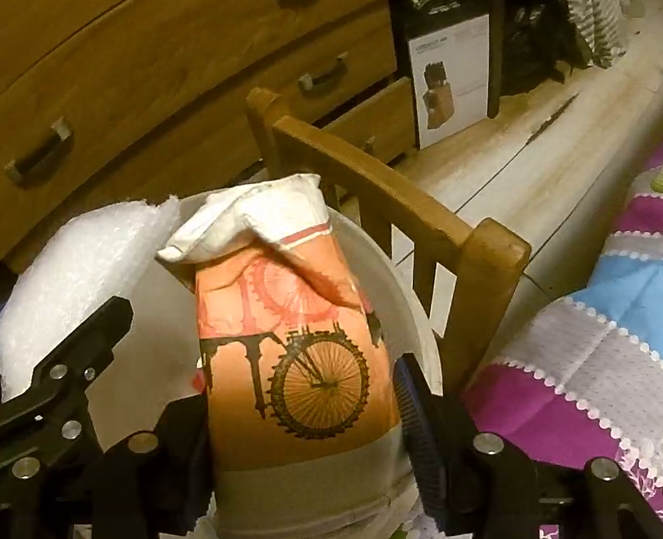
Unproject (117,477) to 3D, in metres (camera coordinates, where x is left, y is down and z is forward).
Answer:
(0.040, 0.040, 0.063)

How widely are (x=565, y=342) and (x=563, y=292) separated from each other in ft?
2.05

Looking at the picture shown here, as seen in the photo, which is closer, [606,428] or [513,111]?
[606,428]

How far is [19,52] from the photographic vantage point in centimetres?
32.2

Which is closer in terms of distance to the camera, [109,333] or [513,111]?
[109,333]

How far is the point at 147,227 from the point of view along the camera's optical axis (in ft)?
0.53

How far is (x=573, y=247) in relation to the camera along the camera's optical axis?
77.6 cm

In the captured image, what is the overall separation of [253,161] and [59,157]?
1.106 feet

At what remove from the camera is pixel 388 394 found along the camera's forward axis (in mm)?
101

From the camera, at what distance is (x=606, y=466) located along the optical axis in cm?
6.5

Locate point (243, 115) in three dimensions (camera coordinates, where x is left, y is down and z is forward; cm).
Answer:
(13.9, -24.5, 61.3)

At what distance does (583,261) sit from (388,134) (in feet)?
1.66

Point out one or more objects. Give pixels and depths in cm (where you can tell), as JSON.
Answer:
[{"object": "orange paper bag", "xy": [296, 337]}, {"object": "foam", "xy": [76, 272], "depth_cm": 14.6}]

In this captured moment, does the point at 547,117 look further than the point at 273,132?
Yes

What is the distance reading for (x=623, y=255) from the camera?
0.23 m

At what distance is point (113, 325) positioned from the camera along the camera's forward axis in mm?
143

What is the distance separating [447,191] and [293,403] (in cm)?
87.5

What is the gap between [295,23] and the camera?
0.54m
